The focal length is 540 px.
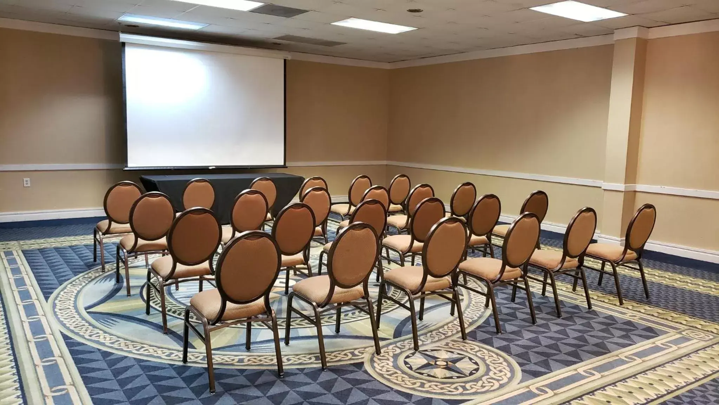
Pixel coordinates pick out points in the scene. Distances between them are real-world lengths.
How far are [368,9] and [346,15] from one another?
1.44 feet

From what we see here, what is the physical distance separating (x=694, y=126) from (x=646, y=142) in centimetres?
64

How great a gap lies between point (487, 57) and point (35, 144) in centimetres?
748

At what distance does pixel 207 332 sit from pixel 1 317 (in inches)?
88.7

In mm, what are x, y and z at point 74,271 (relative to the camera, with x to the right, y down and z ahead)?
(-3015, 734, 5727)

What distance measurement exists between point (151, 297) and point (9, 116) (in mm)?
4940

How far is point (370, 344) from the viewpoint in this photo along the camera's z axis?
3.99 metres

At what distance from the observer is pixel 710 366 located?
377cm

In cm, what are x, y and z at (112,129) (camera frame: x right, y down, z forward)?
(-402, -119, 881)

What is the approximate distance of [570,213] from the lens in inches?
332

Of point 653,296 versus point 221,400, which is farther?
point 653,296

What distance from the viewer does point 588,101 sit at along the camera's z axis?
8109 millimetres

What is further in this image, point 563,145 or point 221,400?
point 563,145

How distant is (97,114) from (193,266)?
5.64 m

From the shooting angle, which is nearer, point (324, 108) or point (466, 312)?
point (466, 312)

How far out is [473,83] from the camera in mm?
9891

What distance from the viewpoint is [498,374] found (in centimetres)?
353

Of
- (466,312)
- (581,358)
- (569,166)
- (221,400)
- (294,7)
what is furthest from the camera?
(569,166)

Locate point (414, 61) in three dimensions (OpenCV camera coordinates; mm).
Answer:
(1132, -2895, 11109)

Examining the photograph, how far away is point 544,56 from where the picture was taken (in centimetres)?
867

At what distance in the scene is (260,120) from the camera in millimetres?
9922

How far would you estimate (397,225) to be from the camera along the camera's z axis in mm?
6441

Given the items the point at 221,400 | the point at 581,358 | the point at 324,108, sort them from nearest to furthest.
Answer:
the point at 221,400 < the point at 581,358 < the point at 324,108
